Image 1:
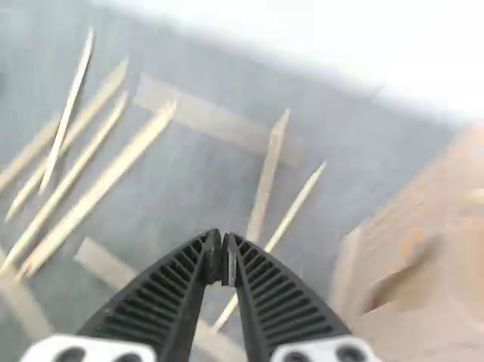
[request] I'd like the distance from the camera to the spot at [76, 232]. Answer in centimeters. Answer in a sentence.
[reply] The depth is 31.4 cm.
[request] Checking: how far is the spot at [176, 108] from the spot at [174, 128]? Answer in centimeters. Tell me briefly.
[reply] Just about 3.2 cm.
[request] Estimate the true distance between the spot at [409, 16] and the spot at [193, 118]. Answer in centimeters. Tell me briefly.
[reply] Roughly 28.5 cm.
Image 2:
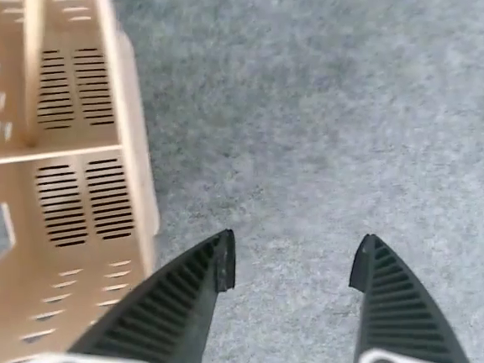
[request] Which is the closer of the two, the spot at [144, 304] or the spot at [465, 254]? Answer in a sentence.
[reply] The closer one is the spot at [144, 304].
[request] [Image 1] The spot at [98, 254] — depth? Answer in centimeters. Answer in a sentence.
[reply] Its depth is about 30.3 cm.
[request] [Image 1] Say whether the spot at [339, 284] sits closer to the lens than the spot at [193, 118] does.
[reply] Yes
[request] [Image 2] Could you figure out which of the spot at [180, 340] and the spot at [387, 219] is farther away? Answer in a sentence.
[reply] The spot at [387, 219] is the farther one.
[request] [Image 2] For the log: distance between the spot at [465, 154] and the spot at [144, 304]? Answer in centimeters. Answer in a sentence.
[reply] That's roughly 31.4 cm.
